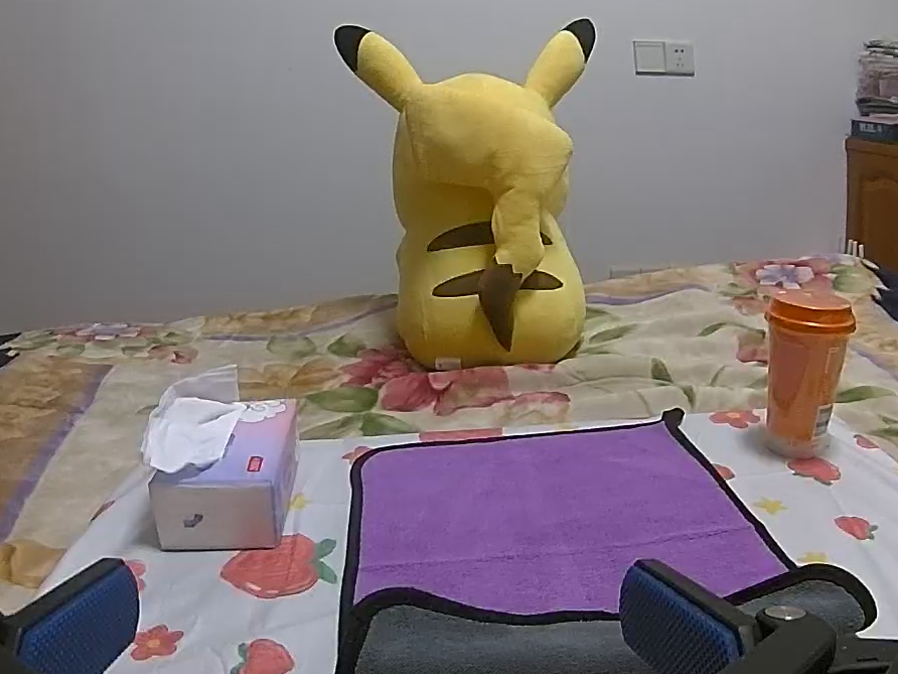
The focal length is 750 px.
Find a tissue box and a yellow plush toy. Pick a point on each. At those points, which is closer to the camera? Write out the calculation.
Tissue box: at (229, 503), depth ≈ 51.6 cm
Yellow plush toy: at (480, 148), depth ≈ 81.0 cm
Comparison: 51.6 < 81.0
Answer: tissue box
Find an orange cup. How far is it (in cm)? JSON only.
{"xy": [810, 325], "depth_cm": 54.6}
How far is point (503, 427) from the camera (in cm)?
75.0
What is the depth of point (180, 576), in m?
0.49
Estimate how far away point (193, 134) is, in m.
1.77
